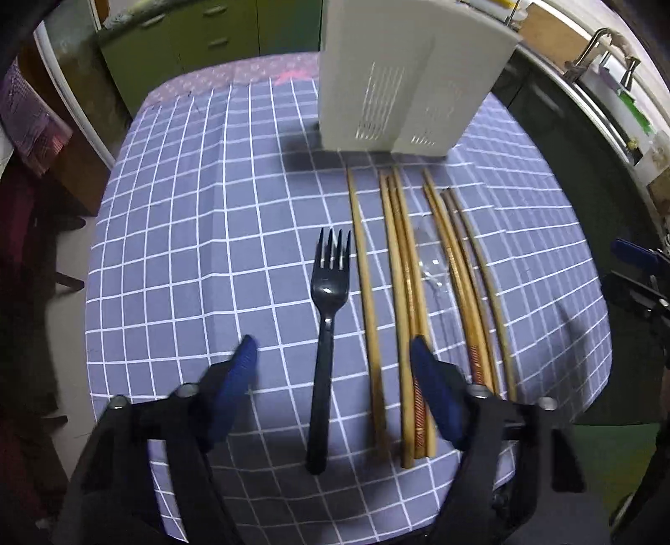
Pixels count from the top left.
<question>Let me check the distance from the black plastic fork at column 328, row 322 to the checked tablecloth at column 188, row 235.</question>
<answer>roughly 144 mm</answer>
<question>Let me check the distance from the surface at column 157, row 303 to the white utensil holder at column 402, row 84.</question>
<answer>roughly 269 mm</answer>
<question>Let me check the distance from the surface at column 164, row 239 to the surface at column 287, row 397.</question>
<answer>roughly 174 mm</answer>
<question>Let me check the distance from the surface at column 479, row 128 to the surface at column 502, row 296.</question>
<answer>roughly 272 mm</answer>
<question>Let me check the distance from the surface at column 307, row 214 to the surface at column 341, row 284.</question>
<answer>roughly 70 mm</answer>
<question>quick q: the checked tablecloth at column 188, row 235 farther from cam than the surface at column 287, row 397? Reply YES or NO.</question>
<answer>YES</answer>
